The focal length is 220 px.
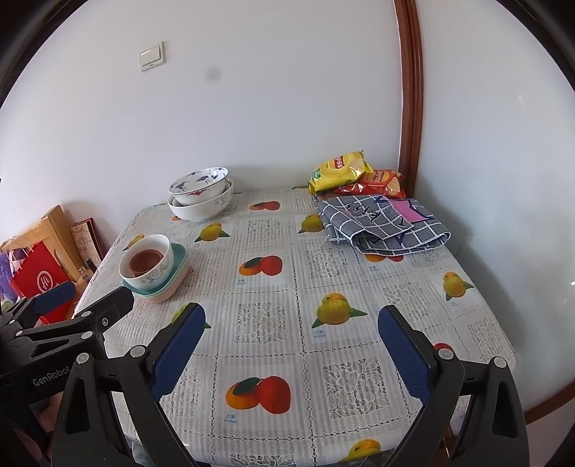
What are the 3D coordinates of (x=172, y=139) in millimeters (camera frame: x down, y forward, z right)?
(-341, 580, -385)

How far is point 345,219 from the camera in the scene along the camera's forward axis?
42.2cm

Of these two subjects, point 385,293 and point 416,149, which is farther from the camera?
point 416,149

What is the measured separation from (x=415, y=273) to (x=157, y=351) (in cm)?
42.3

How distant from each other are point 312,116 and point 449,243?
0.57 meters

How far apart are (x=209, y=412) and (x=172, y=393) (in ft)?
0.21

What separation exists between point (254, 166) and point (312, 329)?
1.785ft

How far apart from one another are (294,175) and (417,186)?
44.2 cm

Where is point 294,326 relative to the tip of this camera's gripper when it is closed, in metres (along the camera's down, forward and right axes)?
(0.085, 0.189, 0.003)

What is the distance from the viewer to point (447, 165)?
50.5cm

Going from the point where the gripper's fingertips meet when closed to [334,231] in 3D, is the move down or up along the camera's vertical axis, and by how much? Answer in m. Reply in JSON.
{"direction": "up", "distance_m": 0.065}

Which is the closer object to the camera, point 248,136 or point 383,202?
point 383,202

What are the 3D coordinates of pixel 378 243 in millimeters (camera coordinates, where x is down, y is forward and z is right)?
(-3, 420, 173)

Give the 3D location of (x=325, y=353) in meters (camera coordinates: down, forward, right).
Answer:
(0.149, 0.278, 0.045)

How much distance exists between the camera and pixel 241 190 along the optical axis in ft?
2.34

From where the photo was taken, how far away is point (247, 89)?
528mm

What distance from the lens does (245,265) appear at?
0.43 meters

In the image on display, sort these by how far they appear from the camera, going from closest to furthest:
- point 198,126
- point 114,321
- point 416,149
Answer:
point 114,321
point 198,126
point 416,149

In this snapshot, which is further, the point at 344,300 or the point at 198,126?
the point at 198,126

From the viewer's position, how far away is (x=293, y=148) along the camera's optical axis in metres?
0.65

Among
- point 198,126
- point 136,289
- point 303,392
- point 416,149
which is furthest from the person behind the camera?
point 416,149

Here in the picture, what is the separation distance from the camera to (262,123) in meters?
0.60

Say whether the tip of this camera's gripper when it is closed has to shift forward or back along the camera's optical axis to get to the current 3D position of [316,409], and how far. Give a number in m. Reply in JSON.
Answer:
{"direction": "forward", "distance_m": 0.087}

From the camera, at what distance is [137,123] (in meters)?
0.52

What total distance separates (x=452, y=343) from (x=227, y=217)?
1.868ft

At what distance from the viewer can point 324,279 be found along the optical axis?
39.0 centimetres

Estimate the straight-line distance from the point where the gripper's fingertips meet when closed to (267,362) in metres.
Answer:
0.19
